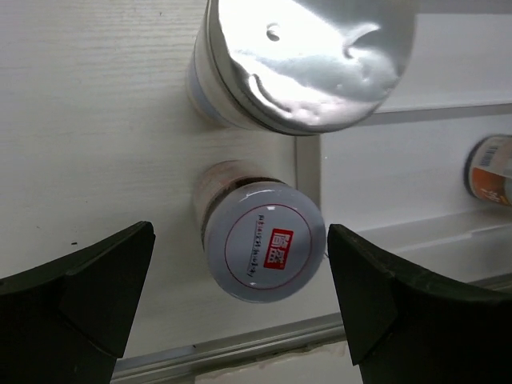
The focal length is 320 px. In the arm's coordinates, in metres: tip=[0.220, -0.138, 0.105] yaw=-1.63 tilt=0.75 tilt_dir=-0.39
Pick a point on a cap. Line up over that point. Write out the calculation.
Cap: at (266, 231)
Spot straight below the gripper: (238, 230)
Gap right in the image ≈ 0.012 m
Gap up in the image ≈ 0.000 m
Image right, in the arm's axes = (cos(yaw), sin(yaw)) = (cos(-1.63), sin(-1.63)) = (-0.059, -0.998)
Image up, in the arm's axes = (-sin(yaw), cos(yaw)) = (0.998, -0.059)
Move = gap right × image right + gap up × image up = 0.012 × (-0.059, -0.998) + 0.000 × (0.998, -0.059) = (-0.001, -0.012) m
Target = tip + move = (0.220, -0.138) + (-0.001, -0.012) = (0.219, -0.150) m
Length of the move = √((-0.001)² + (-0.012)²) = 0.012 m
Lined up before the move (within 0.02 m)? 0.012 < 0.02, so yes
